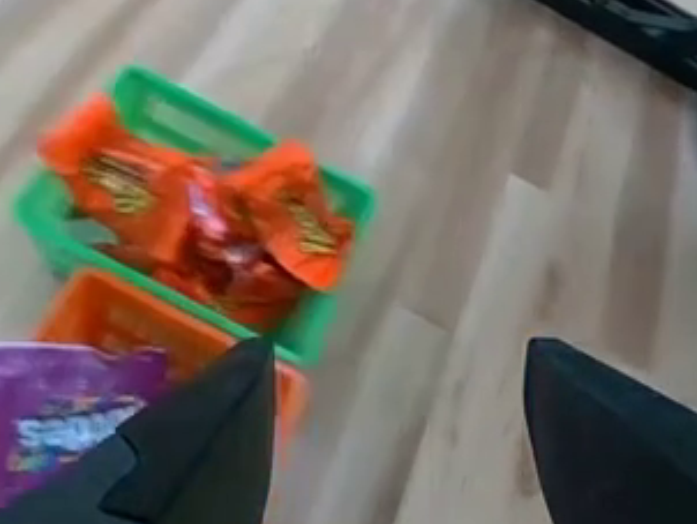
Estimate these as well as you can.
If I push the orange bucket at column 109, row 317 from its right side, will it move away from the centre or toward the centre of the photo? Away from the centre.
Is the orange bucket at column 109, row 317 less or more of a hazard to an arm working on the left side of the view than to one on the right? More.
